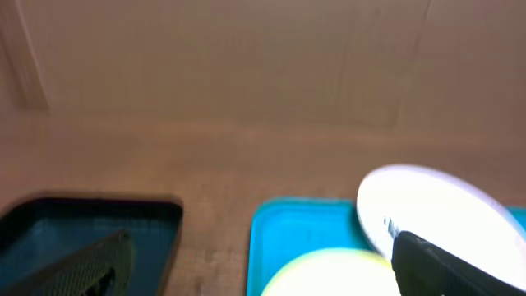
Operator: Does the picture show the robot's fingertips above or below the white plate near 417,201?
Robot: below
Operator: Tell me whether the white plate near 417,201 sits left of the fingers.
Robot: nope
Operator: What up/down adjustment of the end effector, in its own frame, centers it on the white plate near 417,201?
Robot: 157 mm down
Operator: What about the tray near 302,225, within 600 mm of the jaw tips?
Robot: yep
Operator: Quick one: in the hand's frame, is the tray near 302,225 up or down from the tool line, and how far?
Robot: 169 mm down
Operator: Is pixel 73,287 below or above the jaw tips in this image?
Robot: below
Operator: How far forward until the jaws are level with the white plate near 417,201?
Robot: 232 mm
